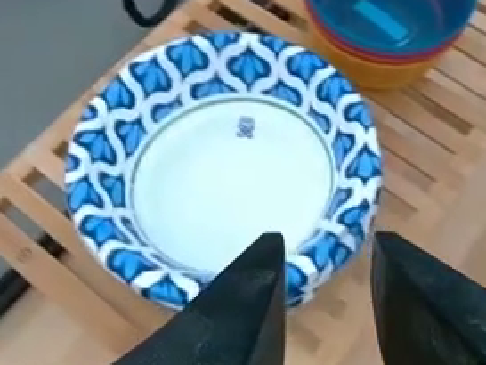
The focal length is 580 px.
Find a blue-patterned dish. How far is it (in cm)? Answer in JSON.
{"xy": [223, 150], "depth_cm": 40.2}
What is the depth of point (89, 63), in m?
1.582
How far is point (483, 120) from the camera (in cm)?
42.0
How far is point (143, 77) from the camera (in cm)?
37.9
